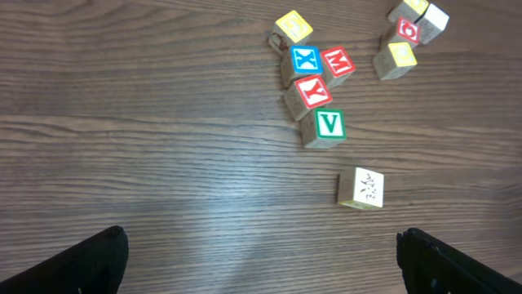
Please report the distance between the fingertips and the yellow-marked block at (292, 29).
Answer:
Measured at the fingertips, my distance to the yellow-marked block at (292, 29) is 22.6 centimeters.
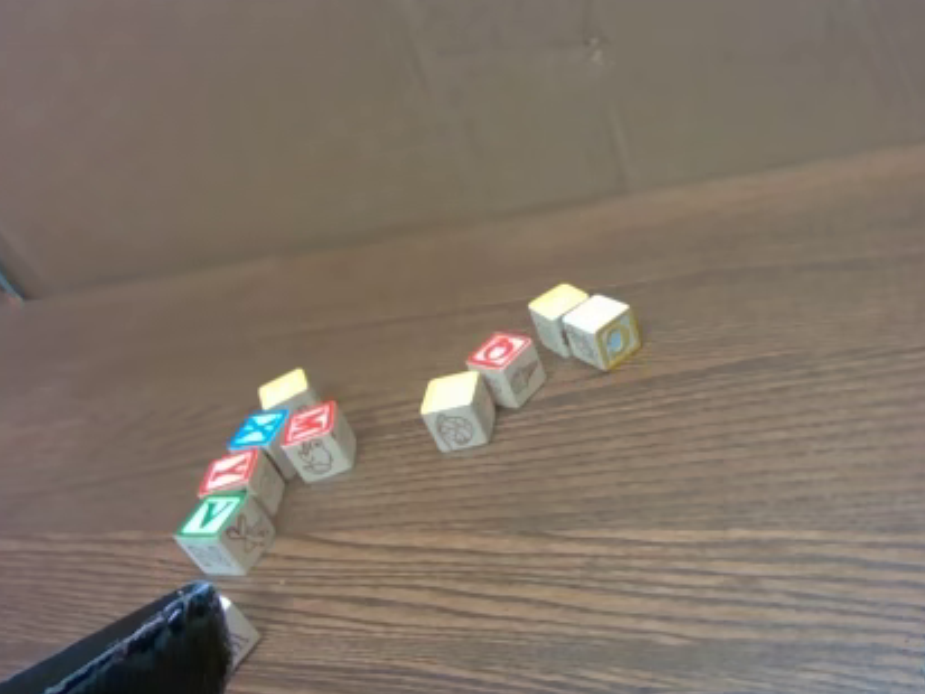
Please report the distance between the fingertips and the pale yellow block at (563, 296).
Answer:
Measured at the fingertips, my distance to the pale yellow block at (563, 296) is 36.5 centimeters.
